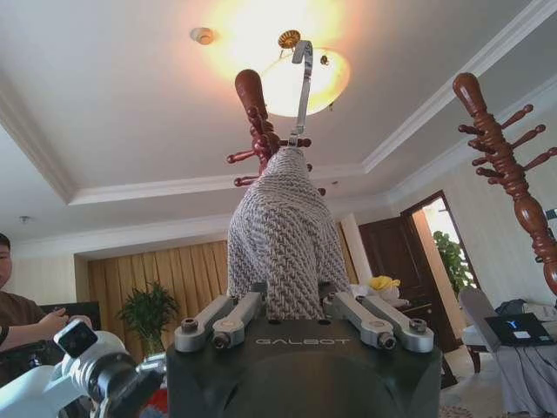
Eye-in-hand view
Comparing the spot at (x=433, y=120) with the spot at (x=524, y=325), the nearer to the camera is the spot at (x=524, y=325).
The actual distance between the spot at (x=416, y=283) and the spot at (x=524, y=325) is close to 2.7 m.
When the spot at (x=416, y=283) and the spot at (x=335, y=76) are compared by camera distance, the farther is the spot at (x=416, y=283).
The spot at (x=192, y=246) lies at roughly 5.2 m from the camera.
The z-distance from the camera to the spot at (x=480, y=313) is 2.7 m.
